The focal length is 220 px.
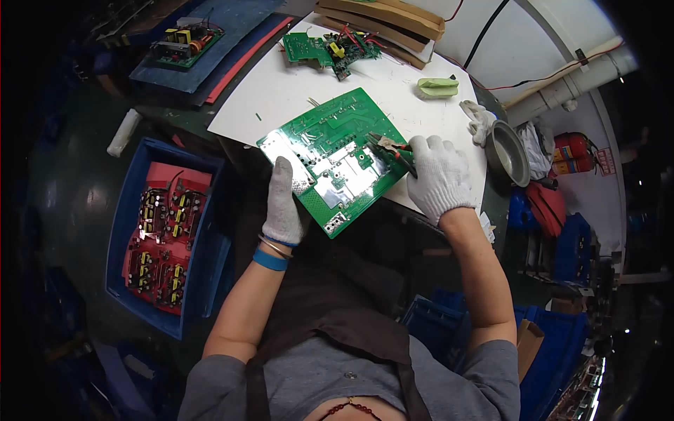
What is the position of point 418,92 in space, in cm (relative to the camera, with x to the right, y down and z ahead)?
(17.2, -31.3, 42.0)

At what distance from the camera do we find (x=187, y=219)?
50.9 cm

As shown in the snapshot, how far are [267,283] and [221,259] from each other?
53.4 centimetres

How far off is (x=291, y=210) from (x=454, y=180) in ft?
0.710

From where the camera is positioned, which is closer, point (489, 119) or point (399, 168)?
point (399, 168)

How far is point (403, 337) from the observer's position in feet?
0.870

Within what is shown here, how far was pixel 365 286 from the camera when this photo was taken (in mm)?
484

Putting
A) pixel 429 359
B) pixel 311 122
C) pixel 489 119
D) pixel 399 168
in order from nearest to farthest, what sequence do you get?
pixel 429 359 → pixel 311 122 → pixel 399 168 → pixel 489 119

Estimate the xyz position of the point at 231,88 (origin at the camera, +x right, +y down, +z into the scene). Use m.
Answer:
(-0.223, -0.266, 0.315)

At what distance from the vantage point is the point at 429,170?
25.4 cm

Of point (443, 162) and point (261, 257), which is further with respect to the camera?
point (261, 257)

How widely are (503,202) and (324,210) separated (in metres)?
0.494

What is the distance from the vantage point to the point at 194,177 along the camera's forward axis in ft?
1.696

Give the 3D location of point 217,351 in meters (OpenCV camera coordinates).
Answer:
(-0.181, 0.179, 0.226)

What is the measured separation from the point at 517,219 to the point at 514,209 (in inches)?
3.17

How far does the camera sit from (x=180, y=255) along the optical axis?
49.8 centimetres

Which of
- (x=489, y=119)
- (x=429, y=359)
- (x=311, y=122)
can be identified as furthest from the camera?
(x=489, y=119)

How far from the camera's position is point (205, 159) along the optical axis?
1.579ft

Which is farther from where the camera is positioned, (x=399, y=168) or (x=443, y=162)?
(x=399, y=168)

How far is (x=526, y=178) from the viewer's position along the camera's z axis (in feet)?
1.413

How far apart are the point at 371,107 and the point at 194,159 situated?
49.3 cm

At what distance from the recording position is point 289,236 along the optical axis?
295mm

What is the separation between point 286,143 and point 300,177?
5.3 cm
